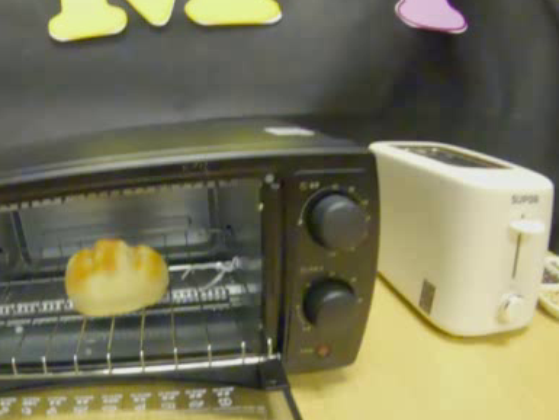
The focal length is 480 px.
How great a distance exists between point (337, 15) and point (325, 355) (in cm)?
60.5

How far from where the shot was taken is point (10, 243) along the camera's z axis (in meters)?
0.429

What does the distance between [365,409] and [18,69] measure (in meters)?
0.618

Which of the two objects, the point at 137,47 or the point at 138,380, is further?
the point at 137,47

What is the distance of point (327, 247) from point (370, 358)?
141mm

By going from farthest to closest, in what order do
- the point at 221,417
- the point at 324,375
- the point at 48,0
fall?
the point at 48,0 > the point at 324,375 > the point at 221,417

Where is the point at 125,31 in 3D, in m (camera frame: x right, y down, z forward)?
(-0.183, -0.299, 0.614)

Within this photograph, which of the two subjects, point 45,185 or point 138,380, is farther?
point 138,380

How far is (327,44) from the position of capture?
2.295 ft

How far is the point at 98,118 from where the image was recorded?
605 millimetres

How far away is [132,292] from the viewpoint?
0.986 feet

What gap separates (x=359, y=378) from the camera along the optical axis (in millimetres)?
350

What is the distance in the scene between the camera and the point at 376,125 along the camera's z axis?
2.439ft

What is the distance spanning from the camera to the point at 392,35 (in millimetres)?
730

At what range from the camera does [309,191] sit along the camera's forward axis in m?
0.291

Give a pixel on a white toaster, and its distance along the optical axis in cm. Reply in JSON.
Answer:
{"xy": [463, 234], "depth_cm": 38.3}

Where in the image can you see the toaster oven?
(141, 247)

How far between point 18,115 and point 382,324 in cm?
53.5

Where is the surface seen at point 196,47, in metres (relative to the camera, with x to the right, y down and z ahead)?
(-0.092, -0.268, 0.644)
